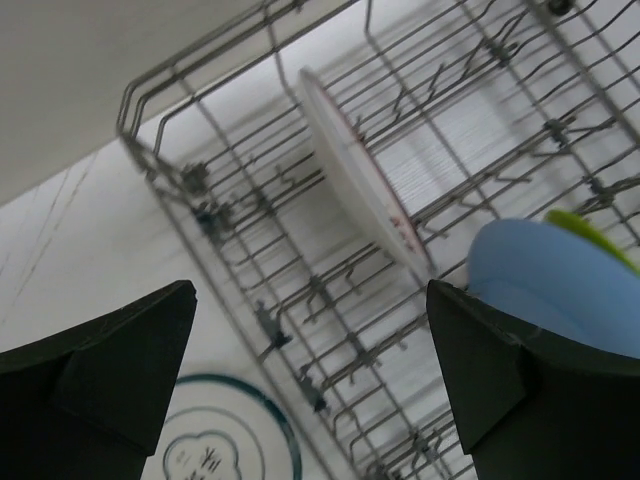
point 301,184 depth (from camera) - 0.441 m.
farther one between point 530,27 and the sunburst plate at pixel 358,180 - Point 530,27.
depth to point 266,297 - 0.435 m.
more distant: point 560,271 or point 207,52 - Point 207,52.
